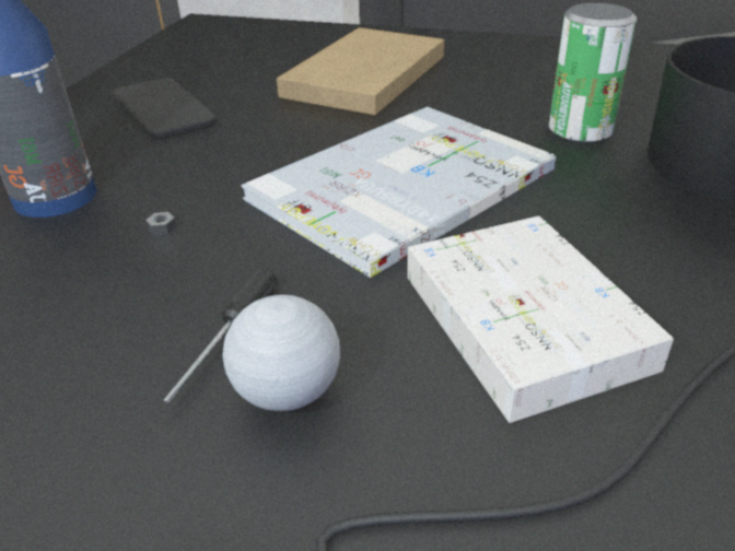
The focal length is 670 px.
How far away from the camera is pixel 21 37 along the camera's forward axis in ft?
1.674

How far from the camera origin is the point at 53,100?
1.789 ft

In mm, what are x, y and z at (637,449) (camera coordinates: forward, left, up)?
(361, -148, -96)

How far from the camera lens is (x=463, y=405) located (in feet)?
1.309

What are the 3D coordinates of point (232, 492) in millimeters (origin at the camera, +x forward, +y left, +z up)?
(356, 71, -114)

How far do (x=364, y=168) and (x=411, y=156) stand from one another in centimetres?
4.9

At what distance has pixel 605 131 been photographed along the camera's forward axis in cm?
66.6

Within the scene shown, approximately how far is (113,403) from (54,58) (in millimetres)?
300

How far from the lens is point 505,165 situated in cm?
61.1

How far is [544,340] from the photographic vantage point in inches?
15.71

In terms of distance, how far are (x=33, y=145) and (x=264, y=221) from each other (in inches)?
7.52

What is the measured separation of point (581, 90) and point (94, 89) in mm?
568

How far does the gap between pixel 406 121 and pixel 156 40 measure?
469 millimetres

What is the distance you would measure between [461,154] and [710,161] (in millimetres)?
218

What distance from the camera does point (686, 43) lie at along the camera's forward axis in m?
0.630

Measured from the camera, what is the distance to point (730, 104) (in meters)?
0.533

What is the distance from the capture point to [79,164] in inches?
23.06

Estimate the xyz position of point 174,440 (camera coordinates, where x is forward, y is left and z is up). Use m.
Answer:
(0.386, 0.109, -0.094)
